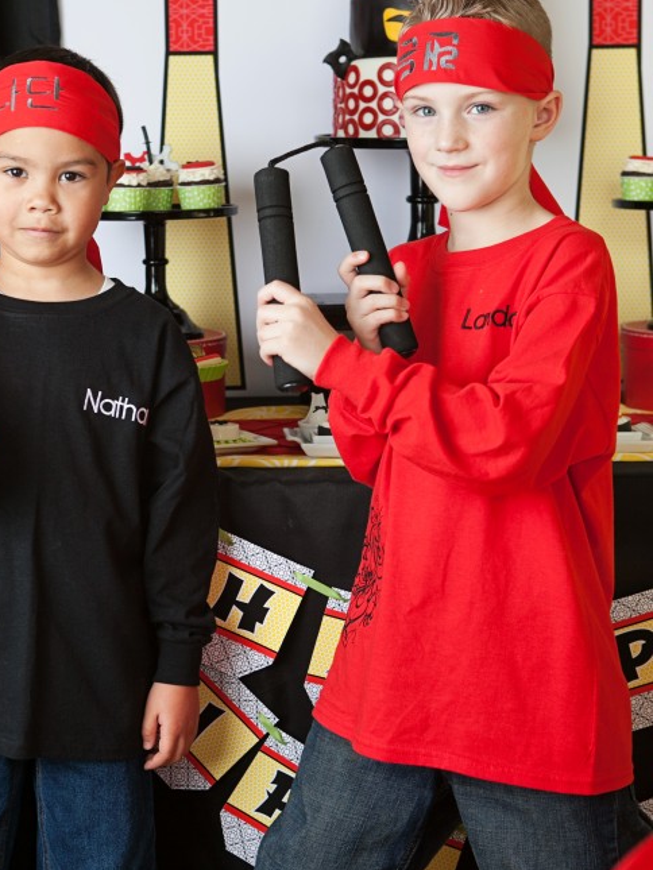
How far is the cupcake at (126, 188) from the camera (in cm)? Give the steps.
Endpoints: (126, 169), (126, 213)
Actual span ≈ 6.9 cm
Span in the image = 213 - 169 = 44 px
Focal length ≈ 1290 px
Depth = focal length · actual span / span in the image = 1290 · 6.9 / 44 = 202.3 cm
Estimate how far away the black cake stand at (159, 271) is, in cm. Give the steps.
Endpoints: (189, 210), (189, 339)
Actual span ≈ 21.0 cm
Span in the image = 339 - 210 = 129 px
Depth = focal length · actual span / span in the image = 1290 · 21.0 / 129 = 210.0 cm
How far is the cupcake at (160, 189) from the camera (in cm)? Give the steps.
Endpoints: (158, 159), (157, 212)
Actual span ≈ 8.5 cm
Span in the image = √((158 - 157)² + (212 - 159)²) = 53 px
Depth = focal length · actual span / span in the image = 1290 · 8.5 / 53 = 206.9 cm
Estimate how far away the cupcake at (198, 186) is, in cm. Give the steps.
Endpoints: (201, 161), (201, 211)
Actual span ≈ 8.1 cm
Span in the image = 211 - 161 = 50 px
Depth = focal length · actual span / span in the image = 1290 · 8.1 / 50 = 209.0 cm
